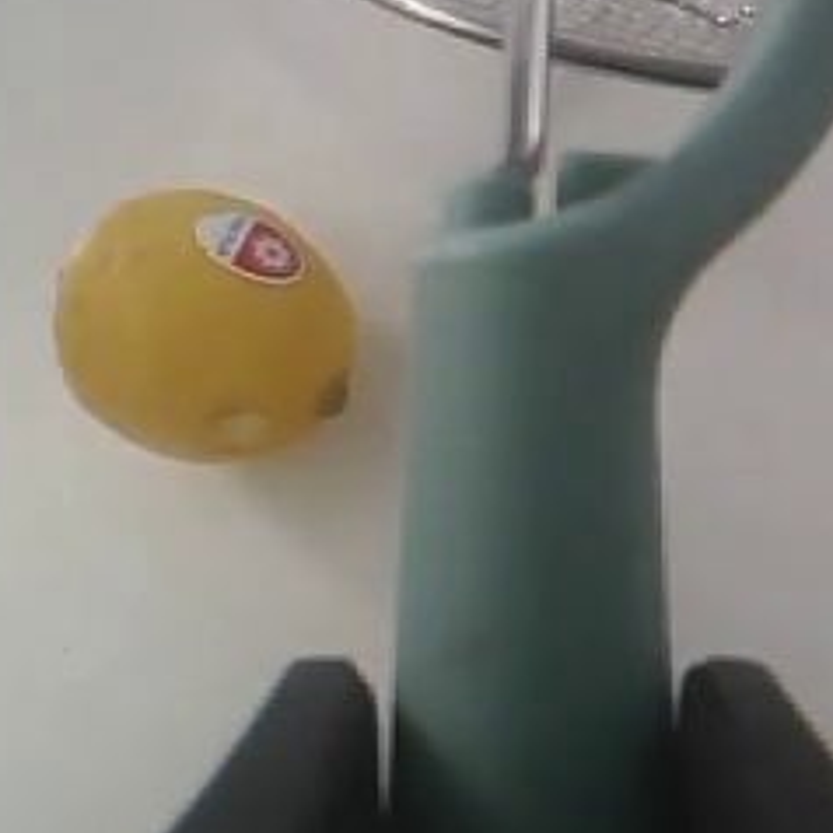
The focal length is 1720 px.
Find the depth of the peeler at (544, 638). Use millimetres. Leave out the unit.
109
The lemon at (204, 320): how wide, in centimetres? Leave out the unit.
6.1
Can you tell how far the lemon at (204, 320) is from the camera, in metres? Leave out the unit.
0.336
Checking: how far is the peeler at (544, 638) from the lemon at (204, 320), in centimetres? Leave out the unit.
23.6
